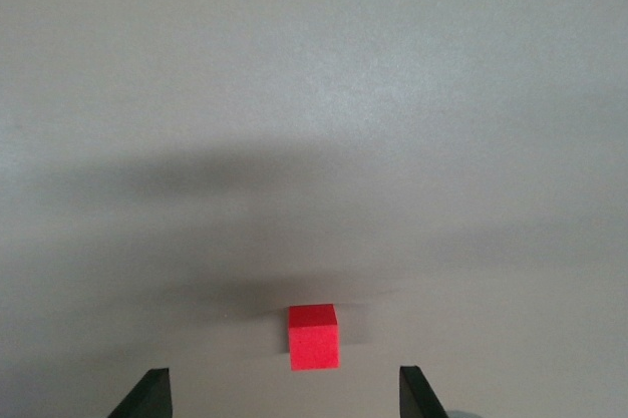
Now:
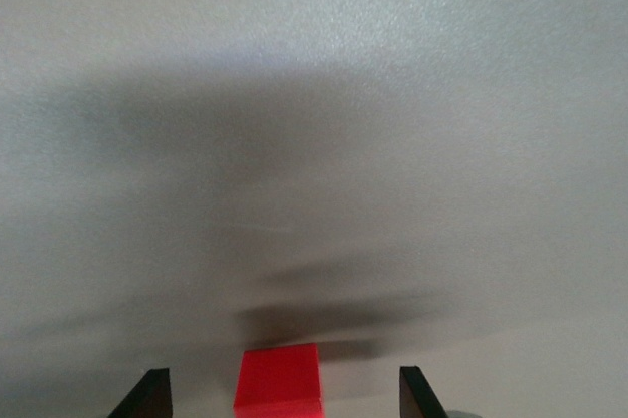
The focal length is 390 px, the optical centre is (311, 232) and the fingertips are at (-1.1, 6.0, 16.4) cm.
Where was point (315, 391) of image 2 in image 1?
[334, 323]
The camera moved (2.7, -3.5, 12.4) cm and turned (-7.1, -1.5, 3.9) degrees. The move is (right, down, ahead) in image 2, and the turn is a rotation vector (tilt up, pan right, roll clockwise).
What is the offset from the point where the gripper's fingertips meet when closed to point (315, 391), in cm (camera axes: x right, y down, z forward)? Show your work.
In image 1: (334, 323)
Lens distortion: small
Corrected for the turn = (334, 323) rotated by (7.1, 1.5, -3.9) degrees = (348, 271)
Parallax in y = 271 − 391 = -120 px
Pixels from centre = 271 − 232 = 39 px
Depth = (focal length × move down − pixels from centre × move ahead) ÷ parallax = (390 × (-3.5) − 39 × 12.4) ÷ (-120) = (-1365 − 483.6) ÷ (-120) = -1848.6 ÷ (-120) = 15.4 cm
Right of the camera = (x − centre x) × depth ÷ focal length = (315 − 311) × 15.4 ÷ 390 = 0.2 cm
Down from the camera = (y − centre y) × depth ÷ focal length = (391 − 232) × 15.4 ÷ 390 = 6.3 cm
From the fingertips = (right, down, depth) − fingertips = (0.2, 6.3, 15.4) − (-1.1, 6.0, 16.4) = (1.3, 0.3, -1.0) cm
Would closing now pinch that exact spot? yes
